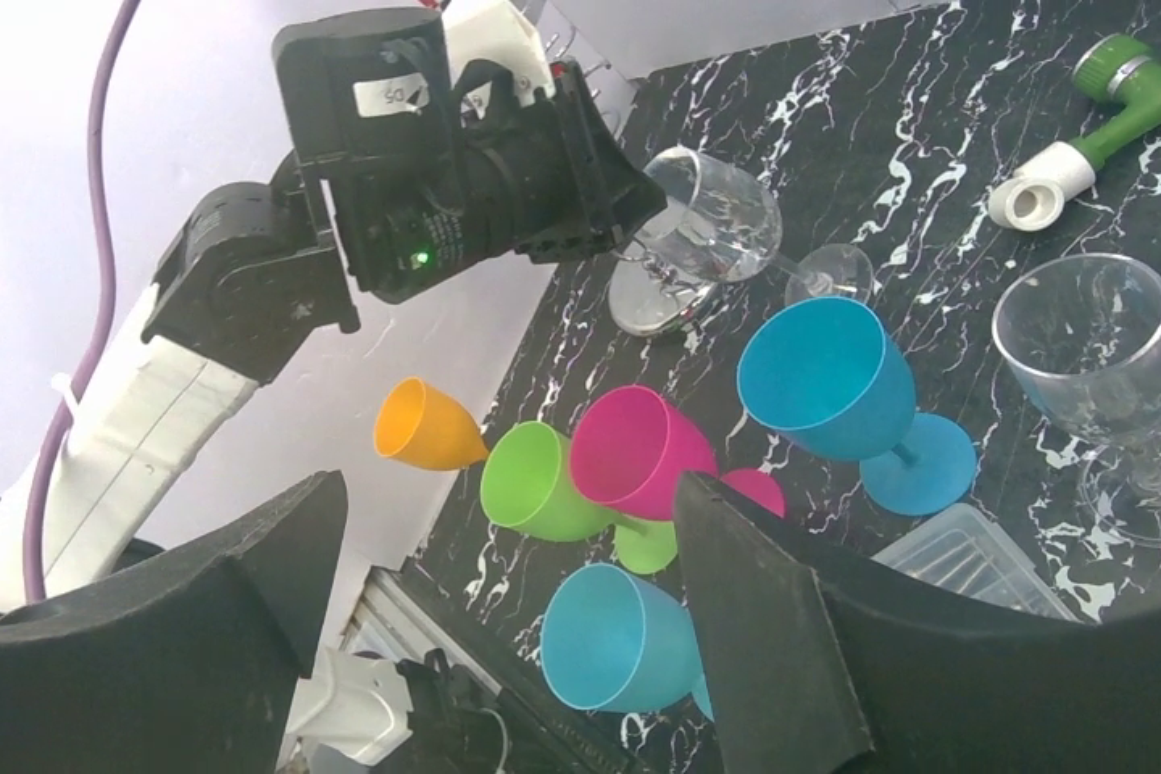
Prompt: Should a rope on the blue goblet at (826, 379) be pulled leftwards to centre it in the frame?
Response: yes

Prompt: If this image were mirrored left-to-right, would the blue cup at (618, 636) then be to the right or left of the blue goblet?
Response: right

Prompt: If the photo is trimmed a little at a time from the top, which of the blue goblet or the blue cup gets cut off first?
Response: the blue goblet

